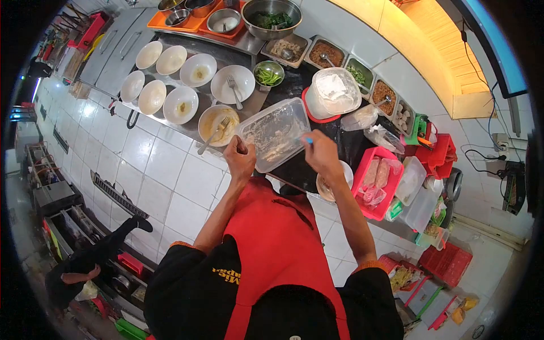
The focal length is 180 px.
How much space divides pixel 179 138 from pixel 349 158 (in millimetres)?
1442

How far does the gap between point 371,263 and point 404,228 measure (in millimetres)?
788

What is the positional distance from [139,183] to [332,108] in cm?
186.3

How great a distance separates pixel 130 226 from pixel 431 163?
2678 mm

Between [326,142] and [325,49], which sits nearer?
[326,142]

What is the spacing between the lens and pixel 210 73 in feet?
1.97

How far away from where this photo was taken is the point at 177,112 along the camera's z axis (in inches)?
24.19

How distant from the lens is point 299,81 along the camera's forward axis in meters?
0.67

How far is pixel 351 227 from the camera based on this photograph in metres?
0.42

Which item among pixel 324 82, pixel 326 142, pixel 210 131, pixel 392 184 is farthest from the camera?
pixel 392 184

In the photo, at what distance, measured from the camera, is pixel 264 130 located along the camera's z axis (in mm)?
562

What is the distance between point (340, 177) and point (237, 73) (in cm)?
54.3

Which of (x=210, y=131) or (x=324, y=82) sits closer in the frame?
(x=324, y=82)

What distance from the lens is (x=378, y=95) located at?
61.7cm

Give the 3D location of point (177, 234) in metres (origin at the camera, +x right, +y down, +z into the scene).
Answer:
(-0.991, 0.632, 1.536)

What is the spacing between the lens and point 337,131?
0.71 m

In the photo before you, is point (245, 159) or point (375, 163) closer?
point (245, 159)

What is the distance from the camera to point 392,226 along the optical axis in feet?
2.73

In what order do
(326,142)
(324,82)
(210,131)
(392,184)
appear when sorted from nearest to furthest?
(326,142), (324,82), (210,131), (392,184)

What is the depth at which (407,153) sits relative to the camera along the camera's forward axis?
2.554ft

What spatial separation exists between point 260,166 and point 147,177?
59.64 inches

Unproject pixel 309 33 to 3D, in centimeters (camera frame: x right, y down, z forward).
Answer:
(15.8, -61.3, 57.1)

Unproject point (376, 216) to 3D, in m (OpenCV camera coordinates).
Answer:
(0.483, 0.198, 0.691)
